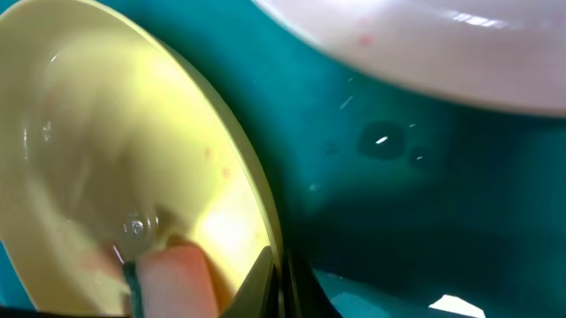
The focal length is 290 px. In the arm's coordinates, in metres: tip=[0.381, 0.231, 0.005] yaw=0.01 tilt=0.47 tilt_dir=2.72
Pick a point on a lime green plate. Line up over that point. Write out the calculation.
Lime green plate: pixel (105, 151)
Where the gripper would land: (291, 248)
Error right in the image ~ -0.103 m
Error up in the image ~ 0.025 m
Image right, in the arm's axes = (cos(yaw), sin(yaw)) = (cos(0.01), sin(0.01)) = (1.000, 0.010)
Image up, in the arm's axes = (-sin(yaw), cos(yaw)) = (-0.010, 1.000)
Move = error right * image right + error up * image up = -0.103 * (1.000, 0.010) + 0.025 * (-0.010, 1.000) = (-0.103, 0.024) m
Goal = tip + move = (0.381, 0.231) + (-0.103, 0.024) = (0.278, 0.255) m
Length of the move = sqrt((-0.103)**2 + 0.024**2) = 0.106 m
Lined up before the move (within 0.02 m)? 0.106 >= 0.02, so no
